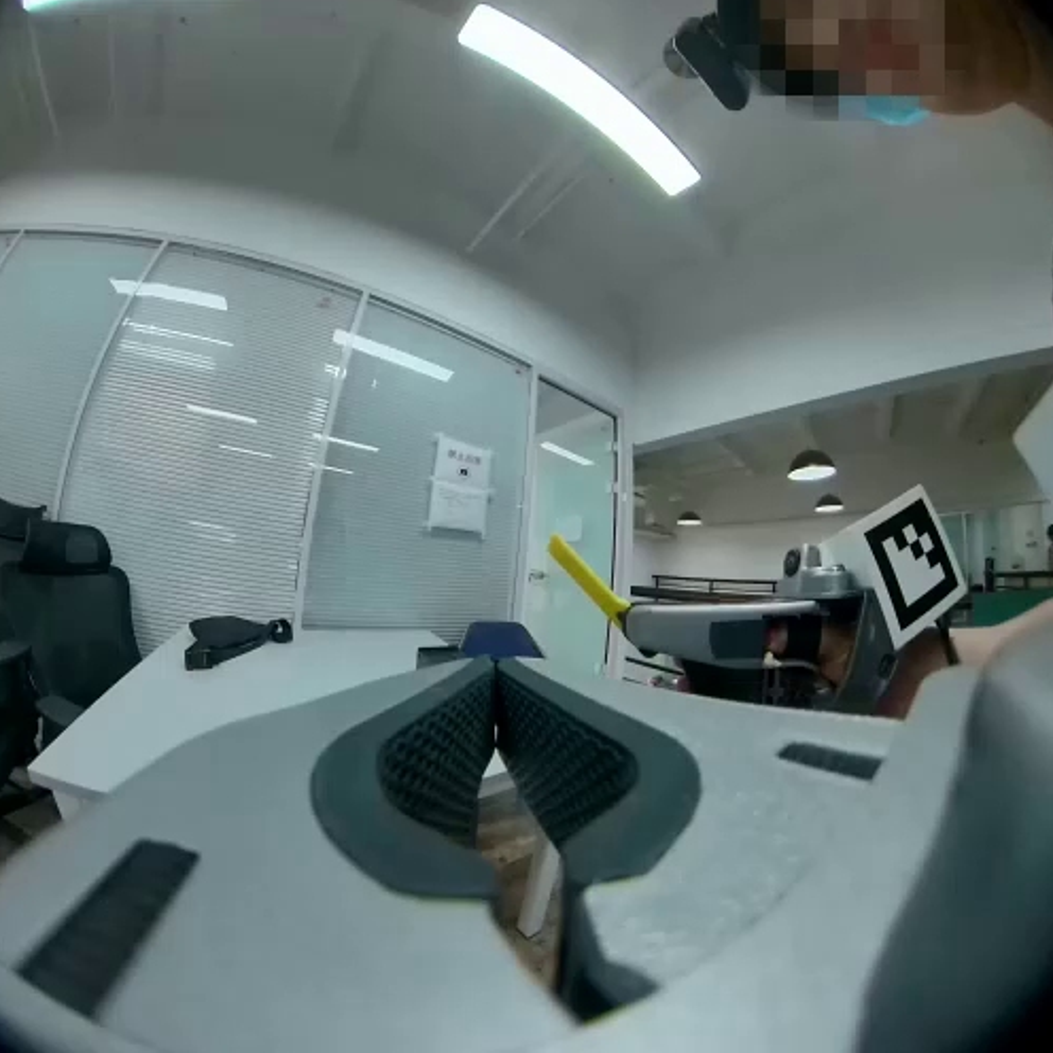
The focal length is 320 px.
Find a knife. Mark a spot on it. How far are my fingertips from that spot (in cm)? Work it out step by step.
Where the fingertips would meet: pixel (507, 652), depth ≈ 11.0 cm
Knife: pixel (589, 578), depth ≈ 19.1 cm
Ahead = object depth - fingertip depth = 19.1 - 11.0 = 8.1 cm
Right of the fingertips ≈ 5.6 cm
Down from the fingertips ≈ -0.8 cm
Distance = √(ahead² + right² + down²) = √(8.1² + 5.6² + (-0.8)²) = 9.9 cm
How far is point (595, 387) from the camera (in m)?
2.213
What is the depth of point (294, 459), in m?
1.186
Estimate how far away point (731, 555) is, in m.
4.748
